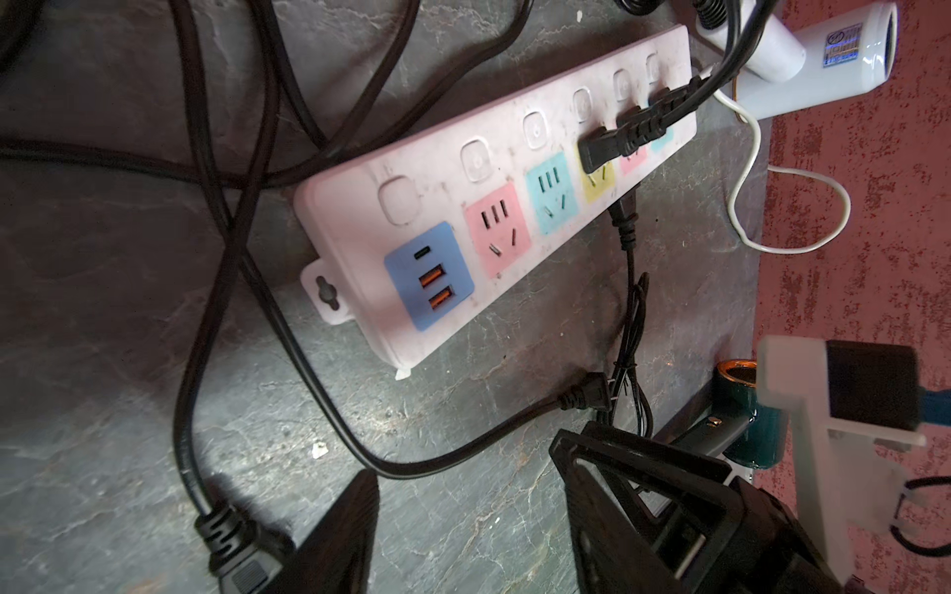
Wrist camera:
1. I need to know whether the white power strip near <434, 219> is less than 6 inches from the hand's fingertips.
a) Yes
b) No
a)
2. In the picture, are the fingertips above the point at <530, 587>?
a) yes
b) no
a)
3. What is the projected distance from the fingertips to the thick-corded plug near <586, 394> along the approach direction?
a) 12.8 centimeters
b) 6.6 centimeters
a)
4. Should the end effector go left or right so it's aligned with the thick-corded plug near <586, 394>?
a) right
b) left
a)
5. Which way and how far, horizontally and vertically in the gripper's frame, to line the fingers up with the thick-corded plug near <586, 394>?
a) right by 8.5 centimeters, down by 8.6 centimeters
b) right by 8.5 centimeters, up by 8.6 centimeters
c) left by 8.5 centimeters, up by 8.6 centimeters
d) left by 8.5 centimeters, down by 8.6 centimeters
a)
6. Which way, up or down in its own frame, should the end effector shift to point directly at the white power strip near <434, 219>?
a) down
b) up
b)
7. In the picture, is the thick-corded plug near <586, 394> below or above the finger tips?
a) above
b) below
a)
